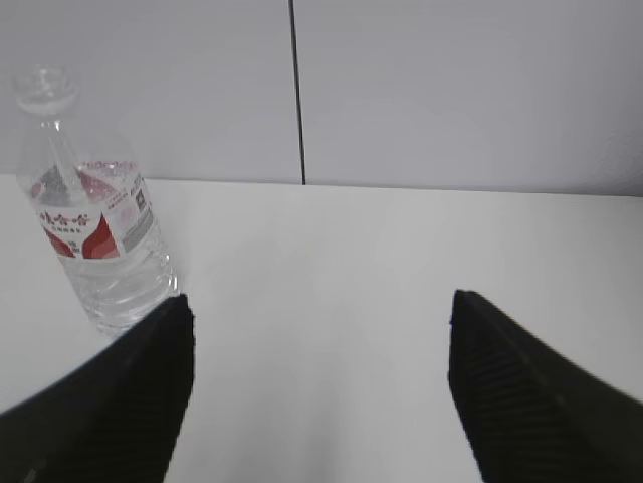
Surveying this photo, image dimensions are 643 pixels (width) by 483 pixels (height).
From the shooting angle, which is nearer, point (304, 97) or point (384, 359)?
point (384, 359)

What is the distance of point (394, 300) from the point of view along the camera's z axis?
16.60 inches

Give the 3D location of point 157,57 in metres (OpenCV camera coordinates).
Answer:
(-0.160, -0.158, 0.476)

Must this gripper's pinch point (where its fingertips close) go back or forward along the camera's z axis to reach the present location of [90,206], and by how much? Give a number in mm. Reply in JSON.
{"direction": "forward", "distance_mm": 183}

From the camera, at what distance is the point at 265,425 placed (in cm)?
33.8

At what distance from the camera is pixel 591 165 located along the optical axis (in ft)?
1.727

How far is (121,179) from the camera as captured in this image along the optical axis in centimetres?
31.5

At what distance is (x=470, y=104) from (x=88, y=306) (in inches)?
15.13

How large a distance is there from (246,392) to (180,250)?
0.568 ft

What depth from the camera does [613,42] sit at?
43.8cm

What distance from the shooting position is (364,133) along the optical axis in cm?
51.7

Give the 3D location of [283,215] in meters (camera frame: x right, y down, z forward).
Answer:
(-0.042, -0.008, 0.514)

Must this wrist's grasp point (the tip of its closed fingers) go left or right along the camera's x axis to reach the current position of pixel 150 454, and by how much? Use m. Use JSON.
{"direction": "left", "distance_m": 0.032}

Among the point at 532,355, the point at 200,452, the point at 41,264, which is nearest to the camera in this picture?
the point at 532,355

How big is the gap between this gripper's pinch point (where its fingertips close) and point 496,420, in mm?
46

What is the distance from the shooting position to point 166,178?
576 millimetres

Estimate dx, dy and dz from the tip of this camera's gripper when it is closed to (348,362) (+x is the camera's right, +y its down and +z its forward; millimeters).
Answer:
(20, 81, 254)

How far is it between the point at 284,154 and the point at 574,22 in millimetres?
299

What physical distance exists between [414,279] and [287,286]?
11.3 cm

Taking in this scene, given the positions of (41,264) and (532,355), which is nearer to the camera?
(532,355)

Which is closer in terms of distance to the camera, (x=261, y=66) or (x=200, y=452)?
(x=200, y=452)

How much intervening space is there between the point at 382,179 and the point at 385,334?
0.212 m

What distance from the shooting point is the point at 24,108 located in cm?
27.7

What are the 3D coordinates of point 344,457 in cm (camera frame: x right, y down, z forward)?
(1.3, 15.2, 32.2)

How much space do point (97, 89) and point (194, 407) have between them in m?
0.336

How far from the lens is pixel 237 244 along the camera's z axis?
48.0cm

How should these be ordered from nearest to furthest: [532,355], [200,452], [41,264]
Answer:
[532,355]
[200,452]
[41,264]
